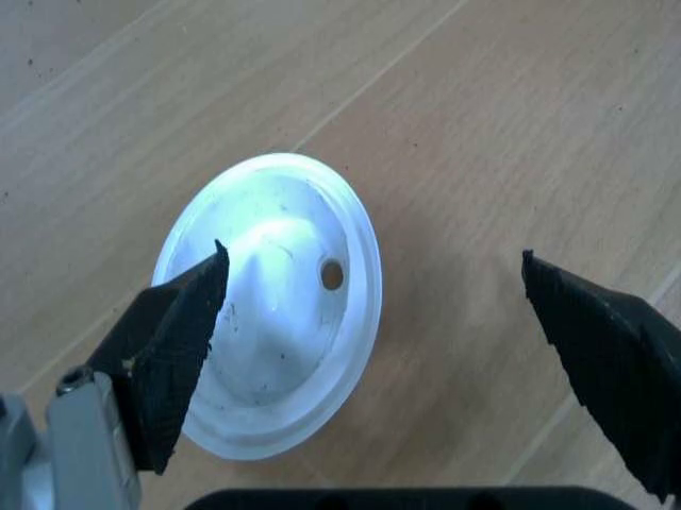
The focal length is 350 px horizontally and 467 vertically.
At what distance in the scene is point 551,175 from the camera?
157 mm

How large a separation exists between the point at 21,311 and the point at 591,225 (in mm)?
272

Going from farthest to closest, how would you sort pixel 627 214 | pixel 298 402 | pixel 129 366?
pixel 627 214
pixel 298 402
pixel 129 366

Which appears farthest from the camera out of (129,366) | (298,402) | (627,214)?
(627,214)

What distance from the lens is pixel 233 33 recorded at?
0.214m

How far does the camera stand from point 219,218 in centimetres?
15.3

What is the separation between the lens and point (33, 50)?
23.5 centimetres

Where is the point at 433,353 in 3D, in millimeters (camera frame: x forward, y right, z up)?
(139, 39, -30)

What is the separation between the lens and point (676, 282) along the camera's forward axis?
136 mm

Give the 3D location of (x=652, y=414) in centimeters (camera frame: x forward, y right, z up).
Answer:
(7.0, 6.5, -2.5)

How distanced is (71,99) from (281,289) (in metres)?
0.182

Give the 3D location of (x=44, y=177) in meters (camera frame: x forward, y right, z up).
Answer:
(0.196, -0.171, 0.034)

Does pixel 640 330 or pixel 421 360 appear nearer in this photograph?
pixel 640 330

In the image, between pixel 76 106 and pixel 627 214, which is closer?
pixel 627 214

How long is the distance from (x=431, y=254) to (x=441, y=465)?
0.065 metres

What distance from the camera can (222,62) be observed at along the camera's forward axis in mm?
208

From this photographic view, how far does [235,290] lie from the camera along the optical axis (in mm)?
147

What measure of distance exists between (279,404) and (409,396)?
5.1cm

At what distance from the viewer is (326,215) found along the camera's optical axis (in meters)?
0.149

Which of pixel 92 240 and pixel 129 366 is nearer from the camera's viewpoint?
pixel 129 366

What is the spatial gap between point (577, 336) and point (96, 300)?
0.652 feet

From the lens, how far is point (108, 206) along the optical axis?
0.184 metres

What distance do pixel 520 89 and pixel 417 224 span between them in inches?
3.13
